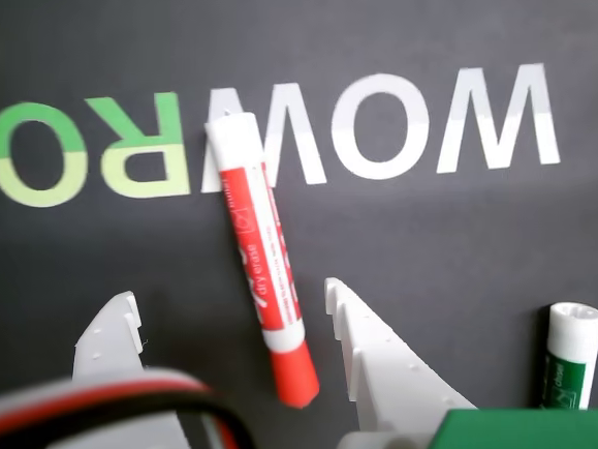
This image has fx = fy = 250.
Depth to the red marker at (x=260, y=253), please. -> I'd say 10.2 centimeters.
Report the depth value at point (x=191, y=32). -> Approximately 10.1 centimeters.
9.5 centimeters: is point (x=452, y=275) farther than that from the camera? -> Yes
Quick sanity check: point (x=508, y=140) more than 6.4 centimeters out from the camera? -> Yes
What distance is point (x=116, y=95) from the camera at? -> Around 10.3 centimeters.
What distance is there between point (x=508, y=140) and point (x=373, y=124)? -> Close to 6.1 centimeters.
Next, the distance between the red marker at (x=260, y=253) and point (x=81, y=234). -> Somewhere around 8.2 centimeters.
